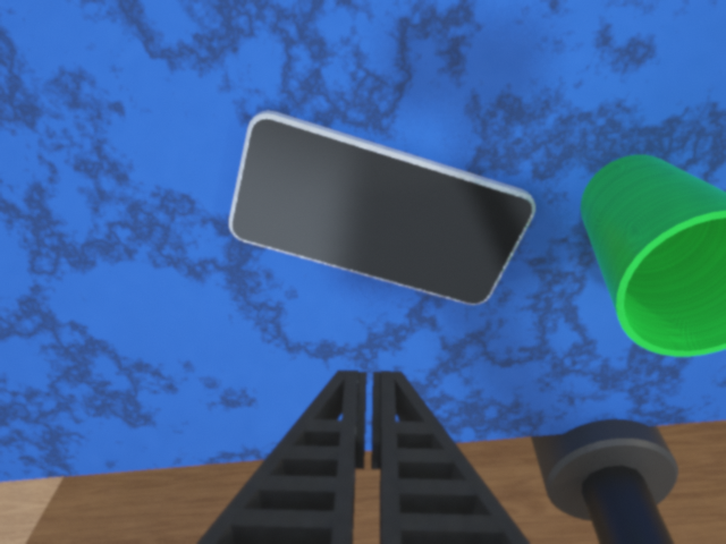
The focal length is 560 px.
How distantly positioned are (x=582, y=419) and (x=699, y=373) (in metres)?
0.08

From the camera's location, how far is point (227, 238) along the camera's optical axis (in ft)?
1.04

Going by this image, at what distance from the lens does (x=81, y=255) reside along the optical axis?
12.79 inches

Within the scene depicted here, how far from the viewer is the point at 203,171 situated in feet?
0.97

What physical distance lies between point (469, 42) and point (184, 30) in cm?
13.2

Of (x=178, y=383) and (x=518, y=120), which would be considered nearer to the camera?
(x=518, y=120)

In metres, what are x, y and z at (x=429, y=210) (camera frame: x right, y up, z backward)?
(0.035, 0.033, -0.293)

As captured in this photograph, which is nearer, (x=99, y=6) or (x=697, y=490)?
(x=99, y=6)

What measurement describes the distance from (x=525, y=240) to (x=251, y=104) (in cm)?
16.4

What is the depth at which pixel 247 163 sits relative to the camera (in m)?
0.28

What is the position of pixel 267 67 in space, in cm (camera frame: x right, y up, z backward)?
(-4.6, 9.8, -26.5)

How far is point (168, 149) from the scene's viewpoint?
28.8cm

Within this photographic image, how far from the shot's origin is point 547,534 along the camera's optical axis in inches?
26.06

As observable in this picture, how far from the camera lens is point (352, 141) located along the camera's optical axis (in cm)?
27.6

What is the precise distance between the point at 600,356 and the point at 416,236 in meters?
0.15

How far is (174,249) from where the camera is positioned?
12.63 inches

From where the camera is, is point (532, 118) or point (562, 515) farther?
point (562, 515)
